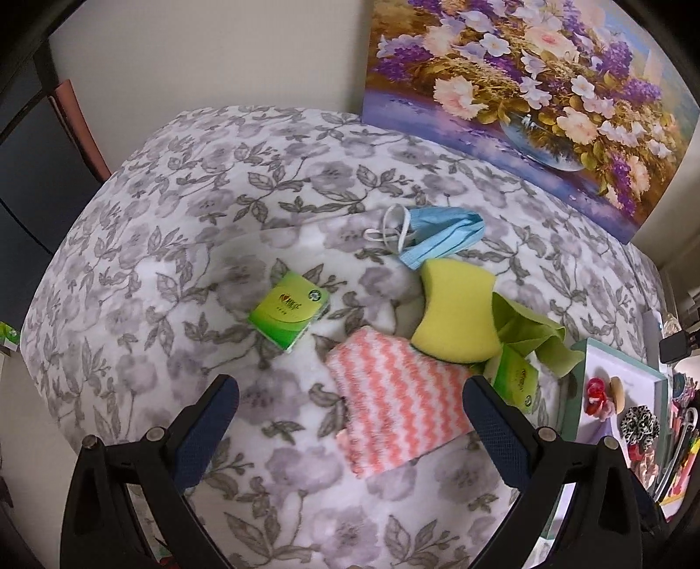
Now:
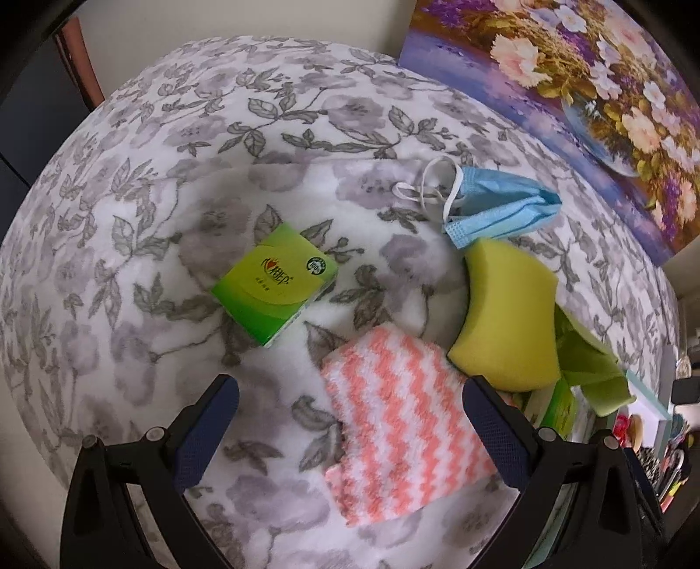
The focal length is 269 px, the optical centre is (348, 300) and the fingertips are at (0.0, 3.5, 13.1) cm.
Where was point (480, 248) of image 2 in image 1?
[427, 267]
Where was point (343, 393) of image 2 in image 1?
[341, 374]
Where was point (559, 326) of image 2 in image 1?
[505, 313]
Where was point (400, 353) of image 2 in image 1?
[375, 343]
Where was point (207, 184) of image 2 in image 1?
[230, 247]
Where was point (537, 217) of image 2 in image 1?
[468, 235]
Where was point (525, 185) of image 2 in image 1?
[455, 213]
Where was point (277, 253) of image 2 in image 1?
[288, 290]
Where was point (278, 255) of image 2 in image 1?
[289, 291]
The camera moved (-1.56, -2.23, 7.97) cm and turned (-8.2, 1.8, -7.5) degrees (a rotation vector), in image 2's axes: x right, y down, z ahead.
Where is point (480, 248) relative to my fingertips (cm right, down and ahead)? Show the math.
Match in image 1: (427, 267)
Lens distortion: too large to triangulate
Depth: about 16.0 cm
Right of the camera: about 8.7 cm
Down from the camera: about -3.4 cm
From the fingertips = (right, down, depth) - fingertips = (8.7, -3.4, 16.0) - (0.0, 3.5, 13.1) = (8.7, -6.9, 2.9) cm
If I closed now, would that point be between the fingertips? no
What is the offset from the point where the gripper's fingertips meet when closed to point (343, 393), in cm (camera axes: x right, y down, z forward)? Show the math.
Match in image 1: (341, 374)
Lens distortion: small
Corrected for the turn = (341, 374) rotated by (8.2, -1.8, 7.5) degrees = (326, 332)
Shift in y = 332 - 393 = -61 px
Pixels from centre = 332 - 300 = 32 px
Depth = (focal length * move down - pixels from centre * move ahead) / shift = (269 * (-2.23) - 32 * 7.97) / (-61) = (-599.87 - 255.04) / (-61) = -854.91 / (-61) = 14.0 cm
Right of the camera: about -0.3 cm
Down from the camera: about 5.0 cm
From the fingertips = (right, down, depth) - fingertips = (-0.3, 5.0, 14.0) - (0.0, 3.5, 13.1) = (-0.3, 1.5, 0.9) cm
If I closed now, would that point be between the fingertips? maybe
